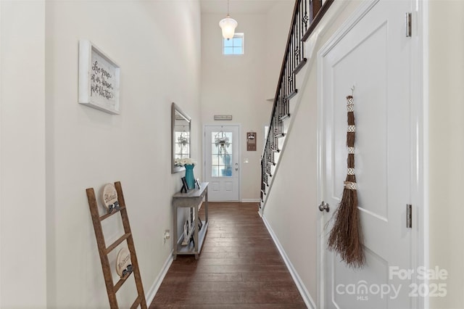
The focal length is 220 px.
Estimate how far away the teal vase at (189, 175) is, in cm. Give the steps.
Endpoints: (189, 164), (190, 190)
Physical size: about 37.4 cm
Size in pixels = sqrt((190 - 189)^2 + (190 - 164)^2) = 26 px
Depth = focal length * physical size / size in pixels = 220 * 37.4 / 26 = 316.5 cm
